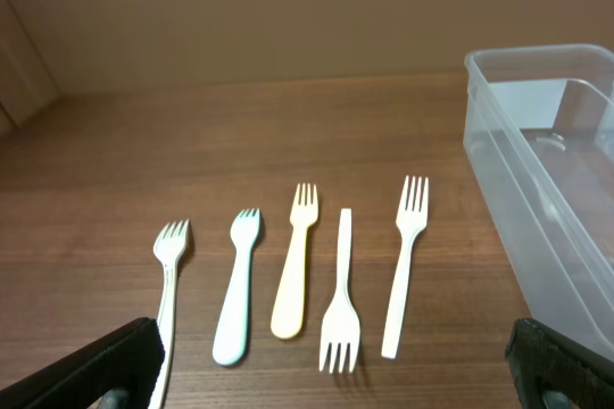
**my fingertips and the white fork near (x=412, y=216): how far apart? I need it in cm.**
25.3cm

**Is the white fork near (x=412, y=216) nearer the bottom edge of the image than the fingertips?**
no

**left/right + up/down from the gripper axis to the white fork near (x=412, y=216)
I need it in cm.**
right 6.8cm, down 8.5cm

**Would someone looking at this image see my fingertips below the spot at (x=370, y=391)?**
no

